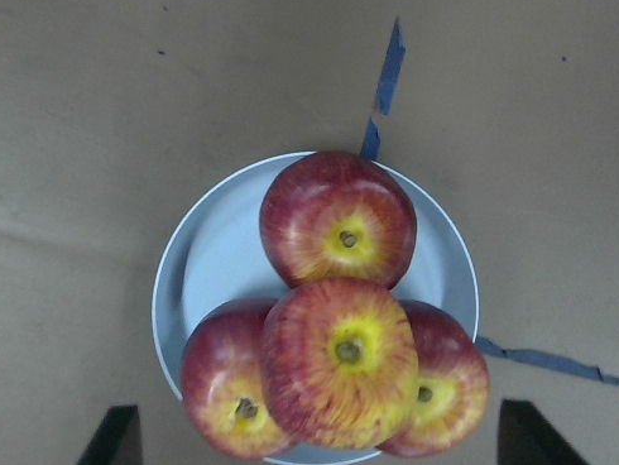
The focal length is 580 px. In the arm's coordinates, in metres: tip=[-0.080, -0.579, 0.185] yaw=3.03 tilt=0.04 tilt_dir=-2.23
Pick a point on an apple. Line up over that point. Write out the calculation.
Apple: at (336, 216)
Where the gripper would land: (302, 348)
Error right in the image ≈ 0.019 m
Error up in the image ≈ 0.045 m
Image right, in the arm's axes = (cos(yaw), sin(yaw)) = (cos(3.03), sin(3.03)) = (-0.994, 0.111)
Image up, in the arm's axes = (-sin(yaw), cos(yaw)) = (-0.111, -0.994)
Move = error right × image right + error up × image up = 0.019 × (-0.994, 0.111) + 0.045 × (-0.111, -0.994) = (-0.024, -0.043) m
New position = tip + move = (-0.080, -0.579) + (-0.024, -0.043) = (-0.104, -0.622) m
Distance to move = √((-0.024)² + (-0.043)²) = 0.049 m
Lined up to begin with (within 0.02 m)? 0.049 ≥ 0.02, so no
